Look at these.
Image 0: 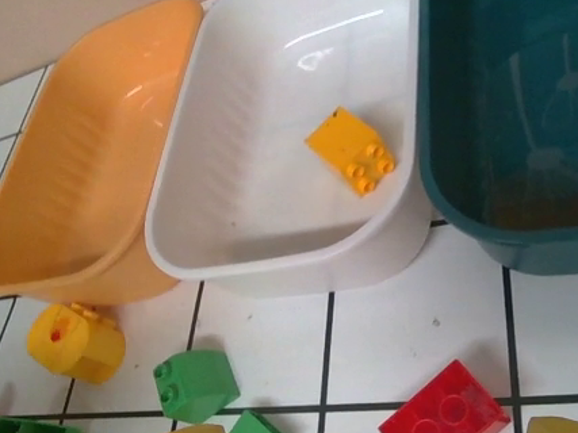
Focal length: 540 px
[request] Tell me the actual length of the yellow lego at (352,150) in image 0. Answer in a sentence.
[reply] My estimate is 4.9cm.
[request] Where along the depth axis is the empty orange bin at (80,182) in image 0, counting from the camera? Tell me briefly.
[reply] Roughly 44.7cm from the viewpoint.
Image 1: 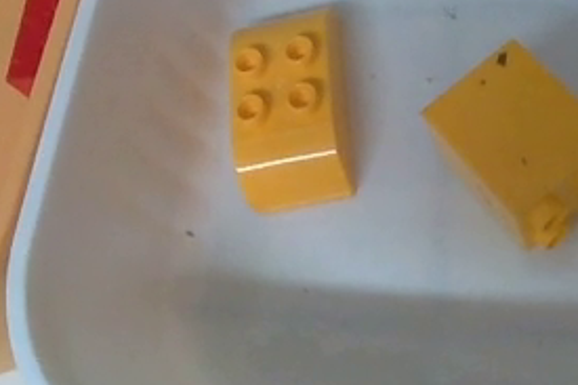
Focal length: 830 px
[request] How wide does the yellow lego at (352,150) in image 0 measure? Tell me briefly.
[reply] About 3.3cm across.
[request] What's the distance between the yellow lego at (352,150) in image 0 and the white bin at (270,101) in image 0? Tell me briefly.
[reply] 13.2cm
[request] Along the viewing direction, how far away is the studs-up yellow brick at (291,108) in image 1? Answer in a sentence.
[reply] The depth is 23.9cm.
